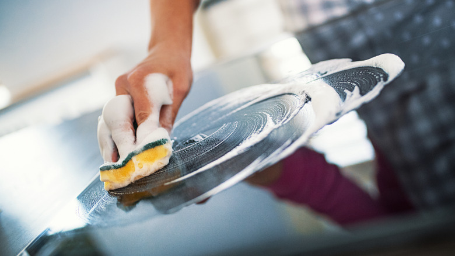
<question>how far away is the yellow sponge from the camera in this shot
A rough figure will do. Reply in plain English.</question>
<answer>It's roughly 53 centimeters from the lens.</answer>
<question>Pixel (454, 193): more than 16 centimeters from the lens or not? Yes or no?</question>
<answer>Yes.</answer>
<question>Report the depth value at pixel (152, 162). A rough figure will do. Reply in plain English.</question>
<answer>Approximately 53 centimeters.</answer>
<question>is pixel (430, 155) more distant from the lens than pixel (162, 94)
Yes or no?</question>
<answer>No.</answer>
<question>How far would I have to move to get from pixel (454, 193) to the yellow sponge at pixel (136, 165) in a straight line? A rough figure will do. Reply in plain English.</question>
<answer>Somewhere around 34 centimeters.</answer>
